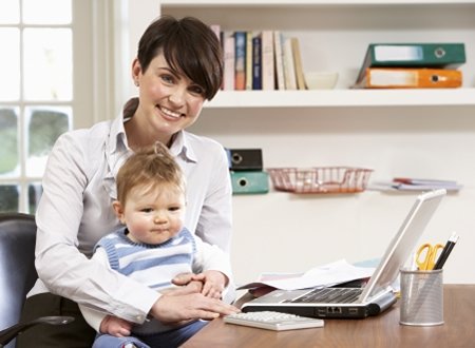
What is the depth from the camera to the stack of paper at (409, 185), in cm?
376.6
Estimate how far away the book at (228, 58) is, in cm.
373.6
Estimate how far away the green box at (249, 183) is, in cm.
369.9
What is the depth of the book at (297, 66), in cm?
378.7
